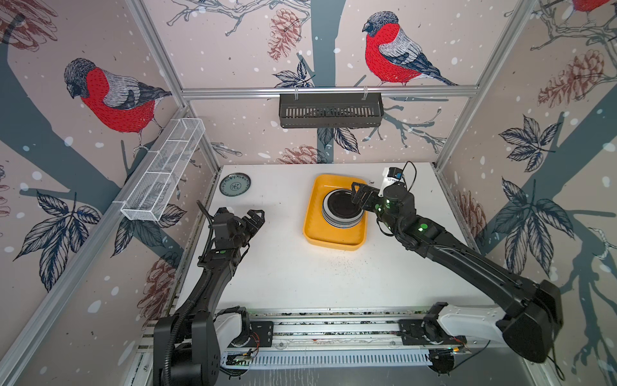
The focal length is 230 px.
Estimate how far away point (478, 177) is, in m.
0.948
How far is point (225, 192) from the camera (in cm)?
112.0
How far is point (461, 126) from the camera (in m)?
1.061
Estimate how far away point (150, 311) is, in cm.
78.3
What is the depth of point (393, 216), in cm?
57.5
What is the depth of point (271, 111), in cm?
102.6
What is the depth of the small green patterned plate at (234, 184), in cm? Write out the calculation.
Edges: (219, 184), (250, 184)
Actual size ≈ 15.3 cm
Size in pixels = 250 - 219 = 31 px
Depth = focal length · actual size / size in pixels = 230 · 15.3 / 31 = 113.5 cm
